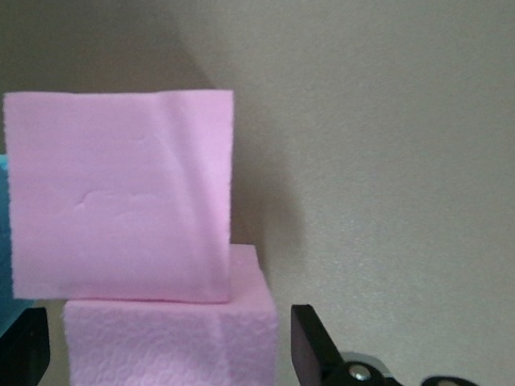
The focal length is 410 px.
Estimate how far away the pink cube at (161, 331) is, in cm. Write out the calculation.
Physical span ≈ 5.8 cm
Edges: (65, 331), (277, 331)
Apparent span = 277 - 65 = 212 px
Distance = focal length * physical span / apparent span = 410 * 5.8 / 212 = 11.2 cm
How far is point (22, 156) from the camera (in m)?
0.11
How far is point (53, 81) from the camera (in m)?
0.17
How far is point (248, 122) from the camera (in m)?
0.17
